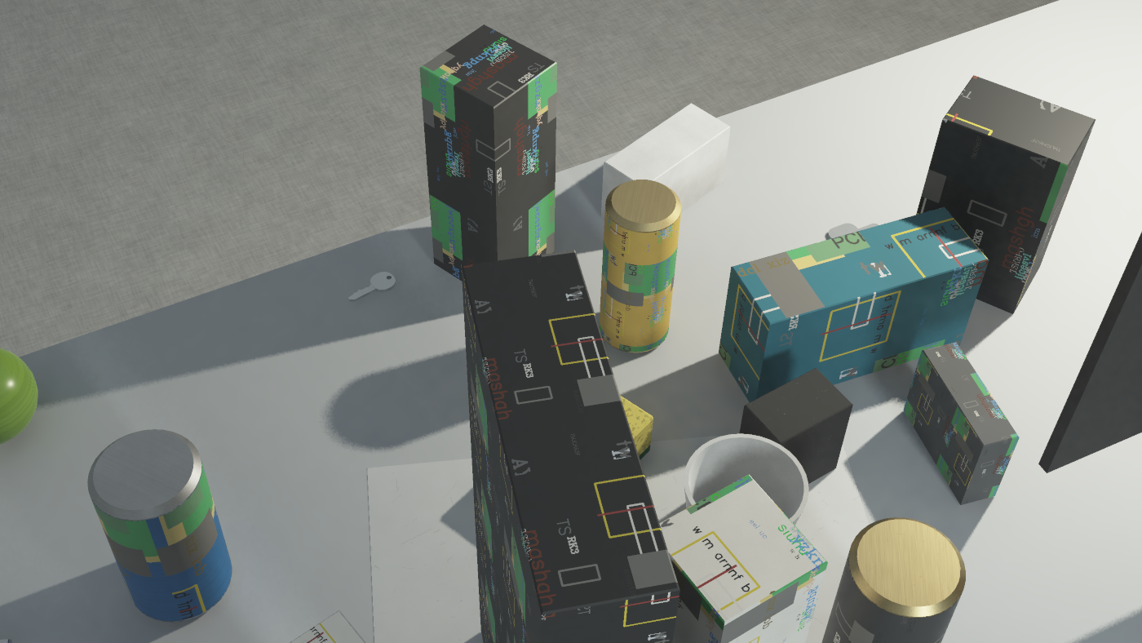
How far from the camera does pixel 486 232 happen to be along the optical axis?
1.04m

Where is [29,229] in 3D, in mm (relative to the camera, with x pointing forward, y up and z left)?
(2060, 135, 794)

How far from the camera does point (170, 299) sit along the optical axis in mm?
1971

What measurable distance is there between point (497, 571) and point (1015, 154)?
1.707 feet

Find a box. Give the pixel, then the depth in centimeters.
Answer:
(489, 150), 97.6 centimeters

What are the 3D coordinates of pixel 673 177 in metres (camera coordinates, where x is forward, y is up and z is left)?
(1.119, 0.115, -0.082)

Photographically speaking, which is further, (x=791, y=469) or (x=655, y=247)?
(x=655, y=247)

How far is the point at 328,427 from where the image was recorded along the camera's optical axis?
1005mm

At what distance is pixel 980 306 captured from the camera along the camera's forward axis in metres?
1.10

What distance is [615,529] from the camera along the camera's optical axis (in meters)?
0.55

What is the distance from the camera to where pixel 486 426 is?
0.64 meters

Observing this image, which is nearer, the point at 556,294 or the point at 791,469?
the point at 556,294

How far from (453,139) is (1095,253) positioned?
0.53m

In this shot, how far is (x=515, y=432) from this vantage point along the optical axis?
0.58m

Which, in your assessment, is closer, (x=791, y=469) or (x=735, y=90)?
(x=791, y=469)

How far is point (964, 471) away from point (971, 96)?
0.913ft

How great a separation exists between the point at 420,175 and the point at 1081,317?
4.117 ft

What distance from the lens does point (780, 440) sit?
0.91m
